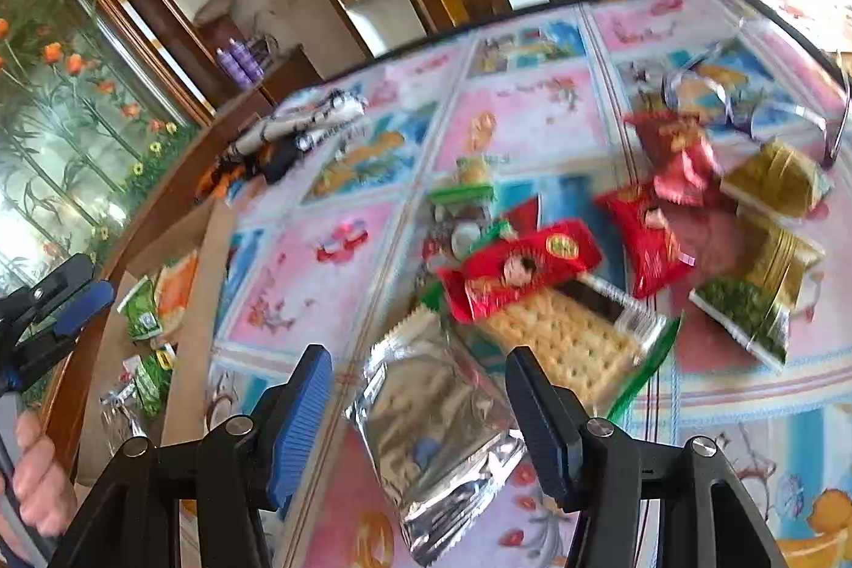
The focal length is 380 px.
I'm wondering whether the red packet at (505, 272) is less wide than 50 mm.
(a) Yes
(b) No

a

What's the end-to-end length of the red packet at (505, 272)?
(a) 128 mm
(b) 18 mm
(c) 67 mm
(d) 35 mm

c

how far the red snack at (657, 259) from the silver foil packet at (423, 468)
(a) 290 mm
(b) 85 mm
(c) 192 mm
(d) 128 mm

d

